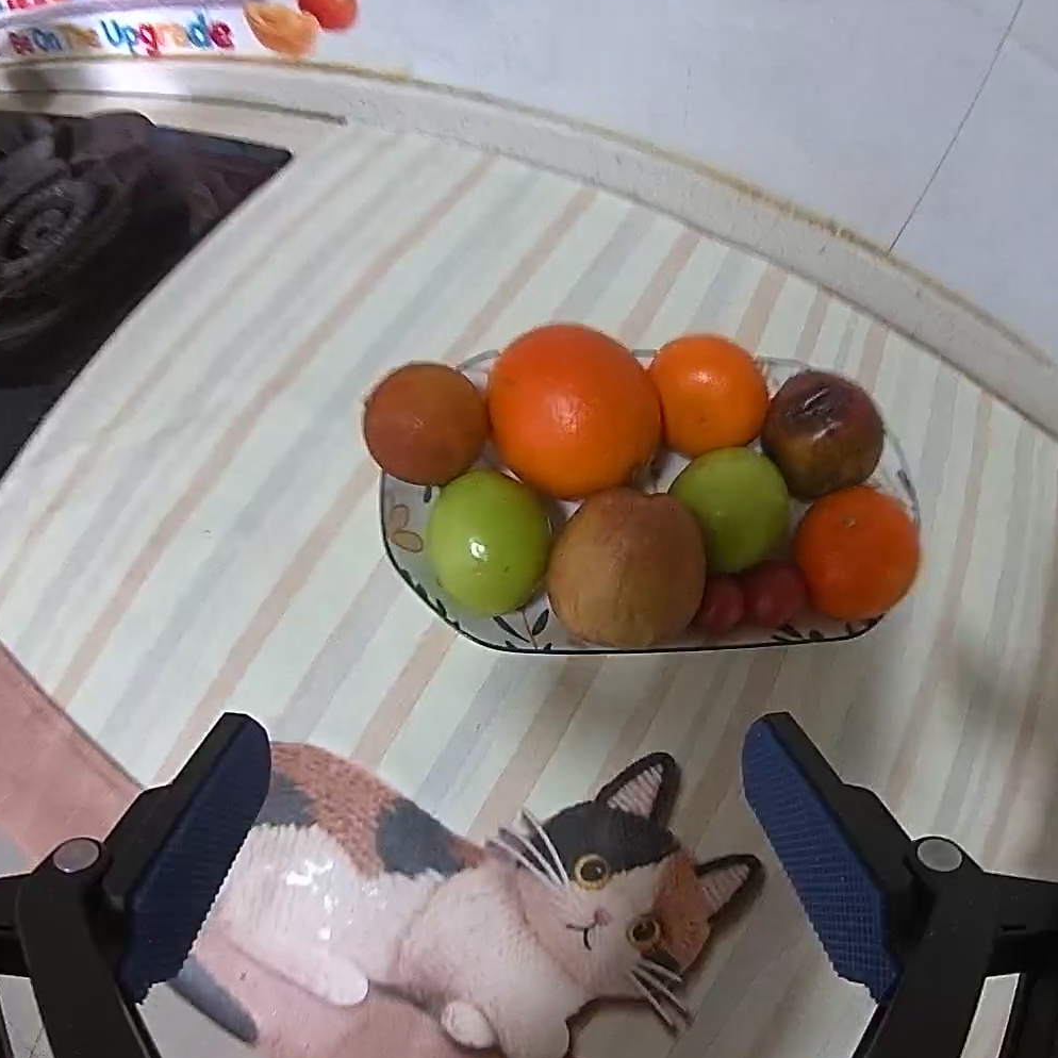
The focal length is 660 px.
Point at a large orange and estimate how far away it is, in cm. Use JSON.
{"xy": [572, 406], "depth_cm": 26.3}
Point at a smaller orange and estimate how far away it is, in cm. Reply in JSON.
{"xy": [713, 391], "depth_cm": 28.6}
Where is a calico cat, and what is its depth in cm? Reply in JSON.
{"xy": [347, 891], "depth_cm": 26.0}
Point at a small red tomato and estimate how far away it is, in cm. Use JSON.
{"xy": [773, 588], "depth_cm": 27.4}
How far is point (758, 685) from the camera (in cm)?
29.6
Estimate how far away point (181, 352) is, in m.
0.369
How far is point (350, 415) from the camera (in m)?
0.350
